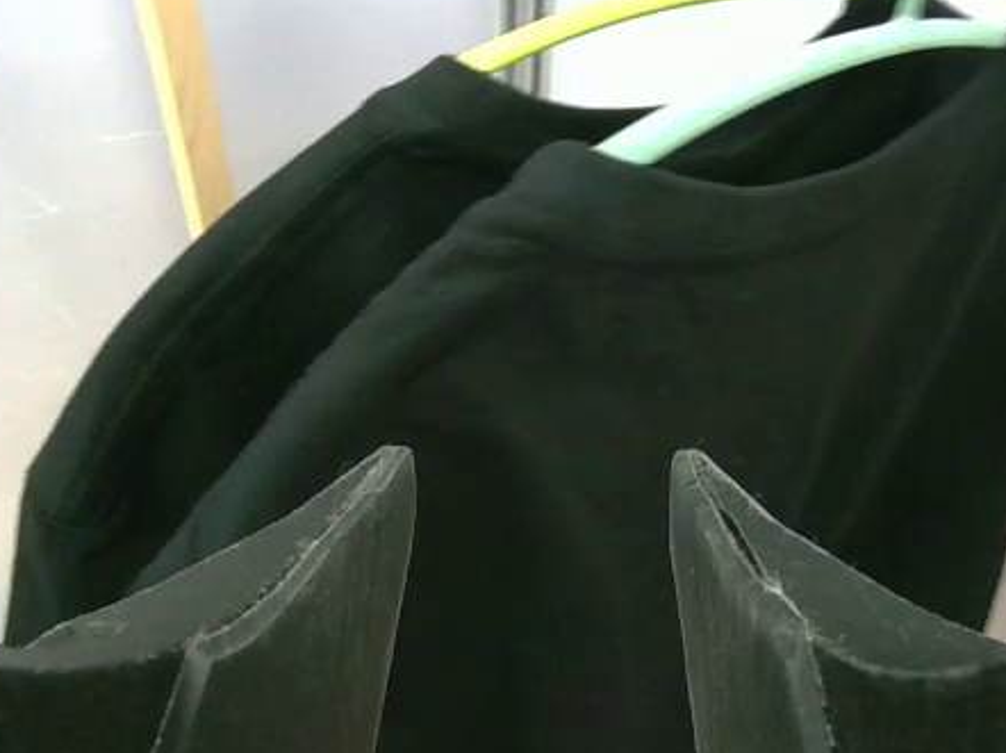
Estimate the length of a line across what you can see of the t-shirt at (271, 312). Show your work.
Real size ≈ 19.1 cm
Edges: (17, 547), (512, 91)
Apparent size = √((512 - 17)² + (547 - 91)²) = 673 px
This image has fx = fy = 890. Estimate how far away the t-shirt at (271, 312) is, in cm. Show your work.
Depth = focal length · real size / apparent size = 890 · 19.1 / 673 = 25.3 cm
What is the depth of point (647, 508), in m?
0.26
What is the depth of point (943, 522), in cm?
37.9
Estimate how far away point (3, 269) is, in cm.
51.8
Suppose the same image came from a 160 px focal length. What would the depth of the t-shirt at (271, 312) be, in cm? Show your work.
Depth = focal length · real size / apparent size = 160 · 19.1 / 673 = 4.5 cm
